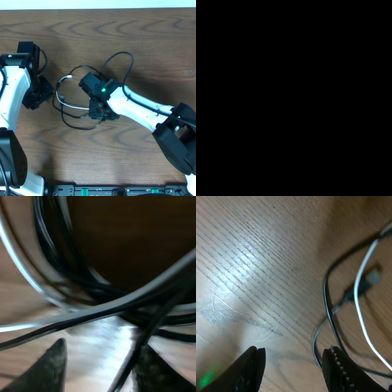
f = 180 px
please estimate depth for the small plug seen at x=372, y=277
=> 17.7 centimetres
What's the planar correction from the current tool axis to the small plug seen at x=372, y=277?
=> right: 7.9 centimetres, up: 0.9 centimetres
